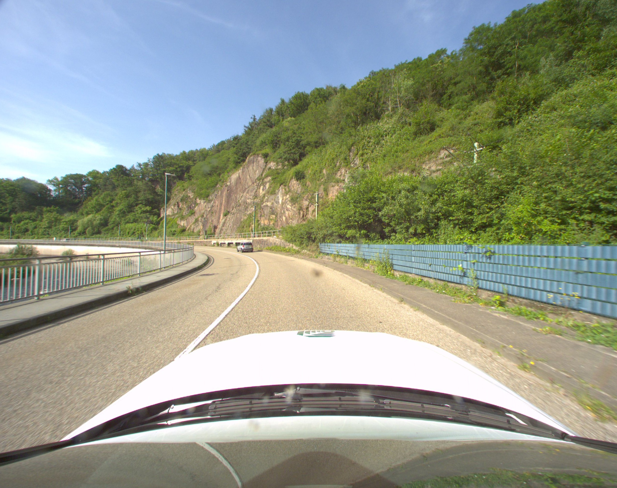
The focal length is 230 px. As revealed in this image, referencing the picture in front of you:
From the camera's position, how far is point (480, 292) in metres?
5.28

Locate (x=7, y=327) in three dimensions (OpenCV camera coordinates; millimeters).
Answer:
(-6114, 1679, 4620)

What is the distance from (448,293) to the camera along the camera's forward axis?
6043mm

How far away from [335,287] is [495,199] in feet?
29.5

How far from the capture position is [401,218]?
1419 centimetres

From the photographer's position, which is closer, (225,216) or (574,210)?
(574,210)

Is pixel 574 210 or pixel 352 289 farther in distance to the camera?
pixel 574 210

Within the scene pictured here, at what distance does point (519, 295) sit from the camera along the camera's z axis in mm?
4593

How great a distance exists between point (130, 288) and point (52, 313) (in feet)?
9.01

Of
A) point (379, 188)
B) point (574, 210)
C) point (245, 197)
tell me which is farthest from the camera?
point (245, 197)

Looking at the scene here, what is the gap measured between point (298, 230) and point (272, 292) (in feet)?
67.8

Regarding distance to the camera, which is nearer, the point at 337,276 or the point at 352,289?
the point at 352,289

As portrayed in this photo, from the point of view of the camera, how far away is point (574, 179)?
298 inches

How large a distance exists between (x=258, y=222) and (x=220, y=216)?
25.5 meters

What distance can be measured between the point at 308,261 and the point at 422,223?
9.20m

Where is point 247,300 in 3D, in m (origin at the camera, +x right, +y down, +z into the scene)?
(-1.87, 1.61, 6.56)

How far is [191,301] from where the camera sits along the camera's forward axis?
692 centimetres

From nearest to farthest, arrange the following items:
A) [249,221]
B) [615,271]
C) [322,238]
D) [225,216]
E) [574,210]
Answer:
[615,271], [574,210], [322,238], [249,221], [225,216]

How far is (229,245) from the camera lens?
5385 cm

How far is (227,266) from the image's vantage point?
1749cm

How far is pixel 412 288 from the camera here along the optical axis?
6.88 metres

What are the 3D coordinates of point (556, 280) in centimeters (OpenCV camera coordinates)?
(412, 63, 389)

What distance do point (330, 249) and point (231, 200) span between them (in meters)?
66.7
